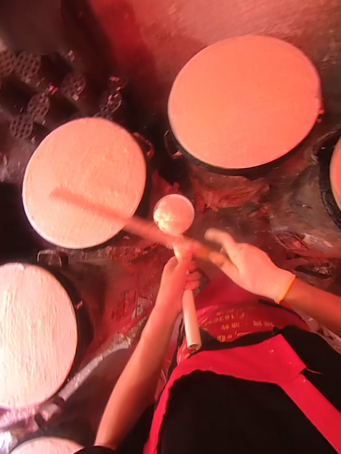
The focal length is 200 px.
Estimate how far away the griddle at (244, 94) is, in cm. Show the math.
Edges: (168, 102), (321, 102)
True span ≈ 40.3 cm
Apparent span = 321 - 168 = 153 px
Depth = focal length · true span / apparent span = 200 · 40.3 / 153 = 52.7 cm
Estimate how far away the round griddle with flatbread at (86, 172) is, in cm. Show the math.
Edges: (84, 118), (84, 248)
True span ≈ 36.8 cm
Apparent span = 248 - 118 = 130 px
Depth = focal length · true span / apparent span = 200 · 36.8 / 130 = 56.6 cm
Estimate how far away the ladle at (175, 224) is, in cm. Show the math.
Edges: (180, 194), (188, 349)
True span ≈ 31.2 cm
Apparent span = √((188 - 180)² + (349 - 194)²) = 155 px
Depth = focal length · true span / apparent span = 200 · 31.2 / 155 = 40.3 cm
